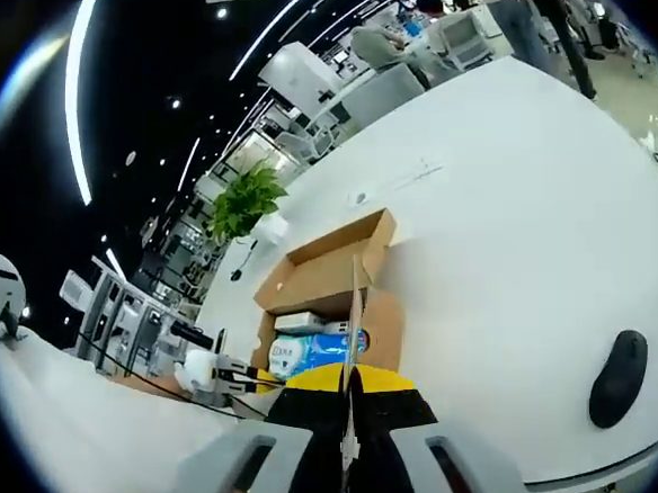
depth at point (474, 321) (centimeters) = 25.2
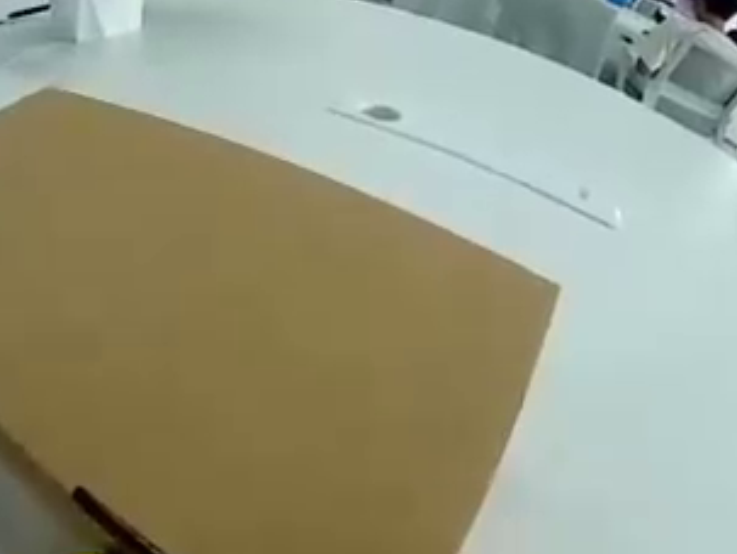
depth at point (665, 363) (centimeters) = 31.9
